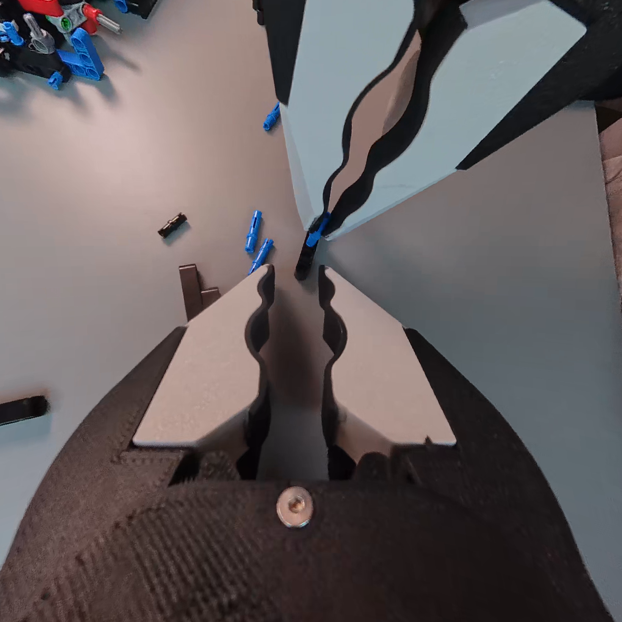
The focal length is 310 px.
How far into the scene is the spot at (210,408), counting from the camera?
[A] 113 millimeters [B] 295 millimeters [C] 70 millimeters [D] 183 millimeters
[C] 70 millimeters
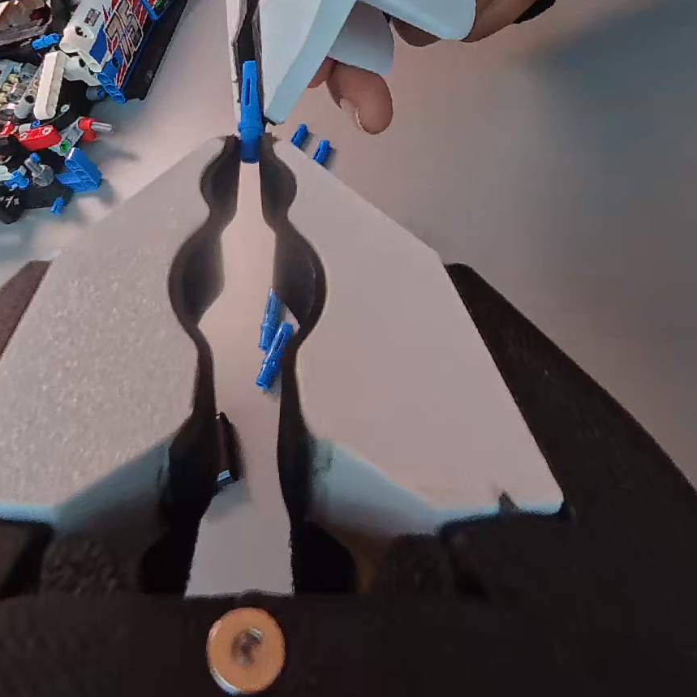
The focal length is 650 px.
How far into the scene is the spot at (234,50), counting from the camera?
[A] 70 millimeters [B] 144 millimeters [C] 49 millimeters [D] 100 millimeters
[B] 144 millimeters
